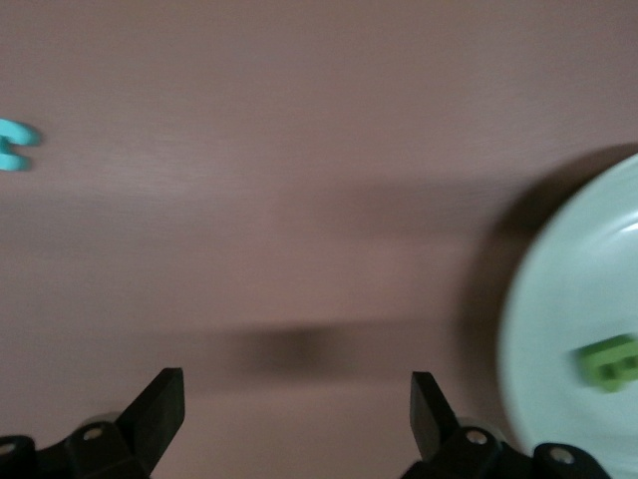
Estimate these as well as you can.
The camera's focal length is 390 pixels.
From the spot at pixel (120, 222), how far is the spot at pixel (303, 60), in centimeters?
12.6 centimeters.
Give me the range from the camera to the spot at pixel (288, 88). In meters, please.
0.194 meters.
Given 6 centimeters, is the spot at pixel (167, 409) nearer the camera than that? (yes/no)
No.
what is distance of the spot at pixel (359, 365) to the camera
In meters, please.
0.213 meters.
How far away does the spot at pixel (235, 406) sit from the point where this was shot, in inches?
8.5 inches.
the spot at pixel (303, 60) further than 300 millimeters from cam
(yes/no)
No.
